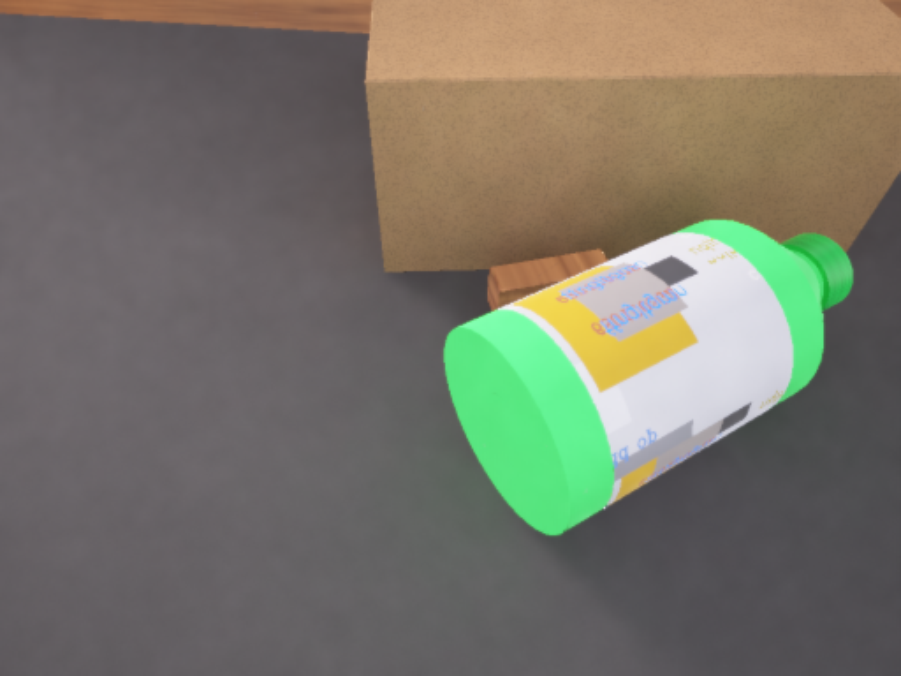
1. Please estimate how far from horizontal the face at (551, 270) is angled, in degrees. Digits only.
1
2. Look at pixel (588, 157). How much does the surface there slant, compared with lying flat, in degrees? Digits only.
90
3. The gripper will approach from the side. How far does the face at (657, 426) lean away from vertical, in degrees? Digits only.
31
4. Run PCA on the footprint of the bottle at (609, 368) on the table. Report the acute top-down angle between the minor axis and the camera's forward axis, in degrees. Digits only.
30
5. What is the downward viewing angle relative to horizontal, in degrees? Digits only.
50
